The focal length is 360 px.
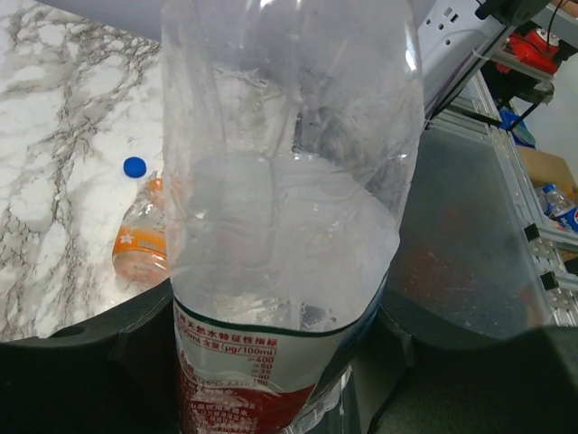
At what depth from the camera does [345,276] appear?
0.265ft

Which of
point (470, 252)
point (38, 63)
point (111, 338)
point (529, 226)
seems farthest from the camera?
point (529, 226)

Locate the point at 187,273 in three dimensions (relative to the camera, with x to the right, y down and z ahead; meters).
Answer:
(-0.022, 0.011, 0.076)

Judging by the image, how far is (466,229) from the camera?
2.270 feet

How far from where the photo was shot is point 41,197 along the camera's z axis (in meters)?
0.447

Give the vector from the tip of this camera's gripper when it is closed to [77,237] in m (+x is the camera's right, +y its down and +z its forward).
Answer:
(-0.261, 0.001, 0.289)

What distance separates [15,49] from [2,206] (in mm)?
290

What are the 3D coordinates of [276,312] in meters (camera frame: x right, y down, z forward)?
(-0.003, 0.019, 0.074)

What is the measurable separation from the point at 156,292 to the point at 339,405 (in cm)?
41.1

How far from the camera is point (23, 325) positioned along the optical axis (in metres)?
0.374

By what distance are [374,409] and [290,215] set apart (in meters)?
0.055

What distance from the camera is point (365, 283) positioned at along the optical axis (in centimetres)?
8.2

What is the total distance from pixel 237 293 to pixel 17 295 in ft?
1.415

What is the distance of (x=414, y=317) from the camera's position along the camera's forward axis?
0.279 ft

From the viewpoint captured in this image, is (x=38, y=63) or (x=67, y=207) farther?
(x=38, y=63)

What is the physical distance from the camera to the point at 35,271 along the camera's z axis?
403mm

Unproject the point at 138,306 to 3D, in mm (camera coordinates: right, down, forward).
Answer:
(-40, 22, 93)

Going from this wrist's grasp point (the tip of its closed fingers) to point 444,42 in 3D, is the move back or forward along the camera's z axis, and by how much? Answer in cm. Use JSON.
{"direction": "forward", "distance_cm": 22.9}

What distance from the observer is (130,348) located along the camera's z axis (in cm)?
7.2

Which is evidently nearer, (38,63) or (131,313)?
(131,313)

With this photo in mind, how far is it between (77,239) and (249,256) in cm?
44.4

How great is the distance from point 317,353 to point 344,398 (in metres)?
0.422

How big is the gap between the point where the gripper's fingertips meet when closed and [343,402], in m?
0.371

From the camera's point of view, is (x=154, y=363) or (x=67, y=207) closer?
(x=154, y=363)

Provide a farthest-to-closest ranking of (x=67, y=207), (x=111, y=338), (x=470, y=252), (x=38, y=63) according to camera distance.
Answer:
(x=470, y=252) → (x=38, y=63) → (x=67, y=207) → (x=111, y=338)

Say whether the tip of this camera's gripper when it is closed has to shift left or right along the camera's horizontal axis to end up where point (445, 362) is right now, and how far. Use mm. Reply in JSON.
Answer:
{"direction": "right", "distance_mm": 28}

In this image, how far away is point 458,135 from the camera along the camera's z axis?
85.3 cm
